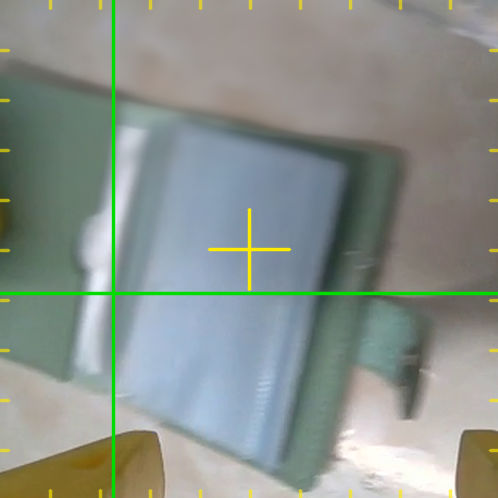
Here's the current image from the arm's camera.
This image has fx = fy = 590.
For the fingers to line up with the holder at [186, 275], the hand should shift 0.04 metres left.
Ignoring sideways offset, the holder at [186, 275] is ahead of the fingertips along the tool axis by 0.11 metres.
